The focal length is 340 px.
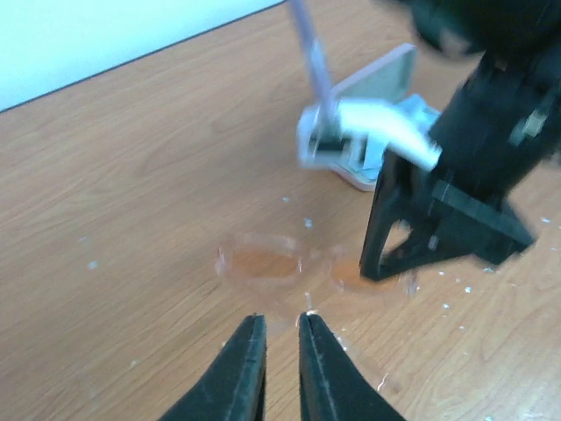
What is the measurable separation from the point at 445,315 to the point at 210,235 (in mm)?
237

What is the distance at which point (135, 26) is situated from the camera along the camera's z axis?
0.527m

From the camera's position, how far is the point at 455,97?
18.9 cm

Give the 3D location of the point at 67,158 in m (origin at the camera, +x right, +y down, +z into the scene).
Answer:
(-0.252, -0.064, 0.406)

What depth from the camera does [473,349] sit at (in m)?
0.295

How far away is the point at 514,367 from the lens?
0.288 meters

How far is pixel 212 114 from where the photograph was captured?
0.451 meters

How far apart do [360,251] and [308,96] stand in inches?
9.43

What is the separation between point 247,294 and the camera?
0.319m

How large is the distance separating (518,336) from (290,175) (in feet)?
0.880

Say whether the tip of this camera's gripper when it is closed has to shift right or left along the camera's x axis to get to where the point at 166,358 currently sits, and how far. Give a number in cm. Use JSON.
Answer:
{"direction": "left", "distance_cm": 9.5}

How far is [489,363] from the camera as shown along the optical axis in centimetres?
28.9

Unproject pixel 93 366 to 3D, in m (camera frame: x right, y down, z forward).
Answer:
(-0.153, 0.129, 0.283)

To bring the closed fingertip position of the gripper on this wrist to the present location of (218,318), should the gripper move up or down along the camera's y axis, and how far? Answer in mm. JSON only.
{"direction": "down", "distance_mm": 61}

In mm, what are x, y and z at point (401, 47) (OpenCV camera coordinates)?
(144, -191, 398)

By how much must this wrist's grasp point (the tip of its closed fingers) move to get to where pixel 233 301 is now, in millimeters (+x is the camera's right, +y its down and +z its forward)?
(-42, 48, 220)

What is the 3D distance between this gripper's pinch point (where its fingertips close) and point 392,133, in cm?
12.8

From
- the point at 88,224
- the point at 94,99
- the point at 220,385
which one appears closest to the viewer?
the point at 220,385

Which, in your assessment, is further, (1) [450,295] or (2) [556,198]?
(2) [556,198]

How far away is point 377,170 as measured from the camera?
39.8 centimetres

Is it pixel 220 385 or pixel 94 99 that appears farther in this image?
pixel 94 99

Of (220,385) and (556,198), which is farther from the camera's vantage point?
(556,198)

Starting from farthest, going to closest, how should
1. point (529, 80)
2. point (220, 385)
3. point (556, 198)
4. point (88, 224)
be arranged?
1. point (556, 198)
2. point (88, 224)
3. point (529, 80)
4. point (220, 385)

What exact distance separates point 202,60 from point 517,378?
536 mm

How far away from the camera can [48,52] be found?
473 mm

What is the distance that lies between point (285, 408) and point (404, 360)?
10.8cm

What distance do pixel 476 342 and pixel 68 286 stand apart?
375 millimetres
